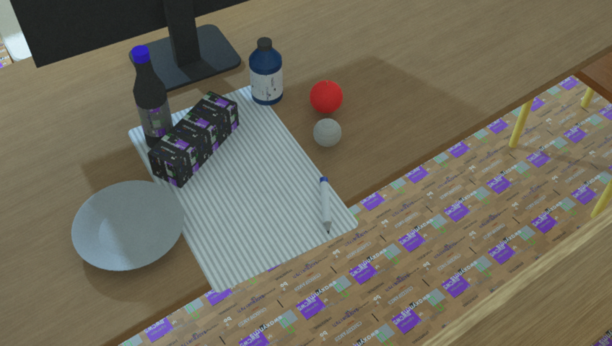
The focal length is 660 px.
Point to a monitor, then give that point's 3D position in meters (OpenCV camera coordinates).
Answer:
(128,19), at (-0.362, -0.314, 1.348)

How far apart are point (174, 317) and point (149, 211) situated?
80.3 cm

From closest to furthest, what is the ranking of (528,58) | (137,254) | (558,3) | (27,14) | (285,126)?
(137,254) < (27,14) < (285,126) < (528,58) < (558,3)

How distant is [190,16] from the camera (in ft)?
4.546

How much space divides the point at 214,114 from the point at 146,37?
378 millimetres

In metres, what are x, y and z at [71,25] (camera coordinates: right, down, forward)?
(-0.460, -0.289, 1.291)

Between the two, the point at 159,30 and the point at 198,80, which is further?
the point at 159,30

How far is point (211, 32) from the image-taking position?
5.068ft

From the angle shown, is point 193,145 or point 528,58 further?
point 528,58

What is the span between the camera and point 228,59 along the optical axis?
1484 millimetres

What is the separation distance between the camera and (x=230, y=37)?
5.082 ft

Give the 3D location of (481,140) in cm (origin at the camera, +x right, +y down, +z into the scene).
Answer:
(63.6, -11.7, 239.4)

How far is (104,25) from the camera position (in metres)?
1.328

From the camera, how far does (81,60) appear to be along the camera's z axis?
1.494 metres

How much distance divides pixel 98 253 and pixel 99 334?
0.152m

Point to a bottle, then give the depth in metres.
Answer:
(150,98), 1.212 metres

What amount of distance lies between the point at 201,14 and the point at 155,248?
1.804ft

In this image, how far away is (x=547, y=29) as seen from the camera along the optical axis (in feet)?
5.180

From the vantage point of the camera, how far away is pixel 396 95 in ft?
4.682
